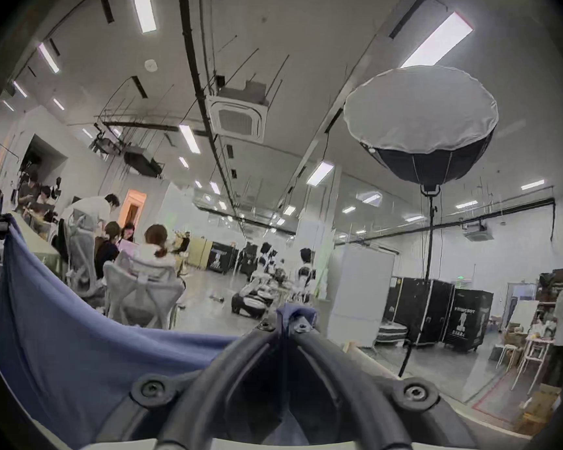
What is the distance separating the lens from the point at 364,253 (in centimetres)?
284.4

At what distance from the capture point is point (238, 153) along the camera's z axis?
21.410ft

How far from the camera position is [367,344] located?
99.35 inches

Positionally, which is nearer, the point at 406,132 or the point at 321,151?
the point at 406,132

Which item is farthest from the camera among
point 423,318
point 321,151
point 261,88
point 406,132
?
point 321,151

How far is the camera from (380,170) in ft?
17.48

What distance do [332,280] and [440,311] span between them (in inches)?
100.91

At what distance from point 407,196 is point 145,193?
994.9 centimetres

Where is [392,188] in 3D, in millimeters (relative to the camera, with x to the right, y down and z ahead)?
(4178, -1422, 6098)

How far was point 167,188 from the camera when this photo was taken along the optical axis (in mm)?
5841

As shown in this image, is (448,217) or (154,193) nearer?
(448,217)

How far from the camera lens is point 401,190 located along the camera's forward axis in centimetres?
594.5

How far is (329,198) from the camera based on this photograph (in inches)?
239.68

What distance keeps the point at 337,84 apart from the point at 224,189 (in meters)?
5.99

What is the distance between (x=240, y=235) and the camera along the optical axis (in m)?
7.33

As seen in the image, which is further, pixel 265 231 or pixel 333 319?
pixel 265 231

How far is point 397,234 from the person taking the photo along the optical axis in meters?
7.09

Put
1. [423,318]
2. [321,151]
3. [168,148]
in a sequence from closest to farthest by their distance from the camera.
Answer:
[423,318]
[321,151]
[168,148]

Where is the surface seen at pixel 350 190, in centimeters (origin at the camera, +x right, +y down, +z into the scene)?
(261.0, -134.7, 669.4)

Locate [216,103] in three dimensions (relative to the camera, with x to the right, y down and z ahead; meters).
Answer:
(-1.015, -1.898, 2.382)

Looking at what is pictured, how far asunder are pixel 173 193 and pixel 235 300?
503.2 centimetres

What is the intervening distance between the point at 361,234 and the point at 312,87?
5916mm

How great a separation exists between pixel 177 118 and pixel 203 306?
5.21m
